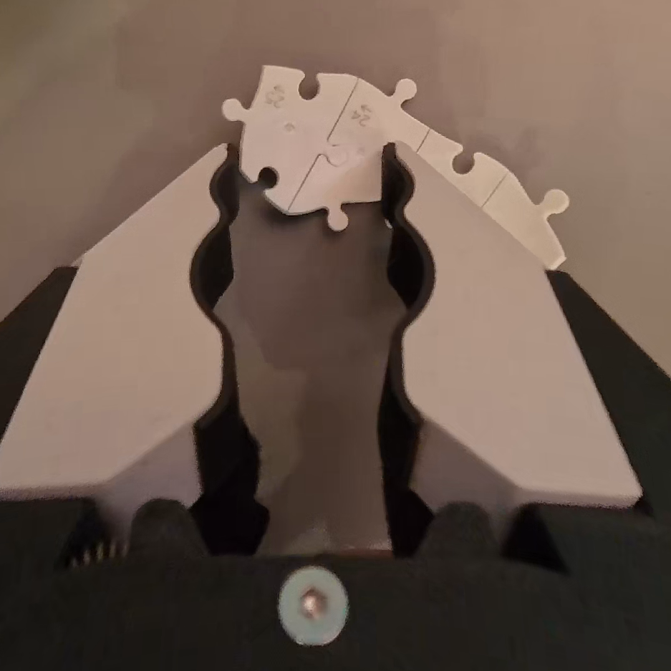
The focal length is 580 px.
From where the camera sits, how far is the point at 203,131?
150 millimetres

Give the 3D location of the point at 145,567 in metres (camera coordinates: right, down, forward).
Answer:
(-0.017, 0.020, 0.057)

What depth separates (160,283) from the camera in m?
0.089

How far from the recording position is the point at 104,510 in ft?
0.221

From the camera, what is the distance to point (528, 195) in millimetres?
150

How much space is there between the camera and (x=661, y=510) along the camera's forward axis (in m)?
0.069

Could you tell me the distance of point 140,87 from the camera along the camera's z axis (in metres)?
0.148

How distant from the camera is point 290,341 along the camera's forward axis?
6.34 inches

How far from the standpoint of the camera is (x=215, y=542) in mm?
172

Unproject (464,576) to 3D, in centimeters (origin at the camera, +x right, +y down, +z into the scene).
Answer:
(1.1, 2.0, 5.8)

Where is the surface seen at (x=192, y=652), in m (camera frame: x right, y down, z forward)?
(-0.012, 0.024, 0.053)

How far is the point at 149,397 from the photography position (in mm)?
75
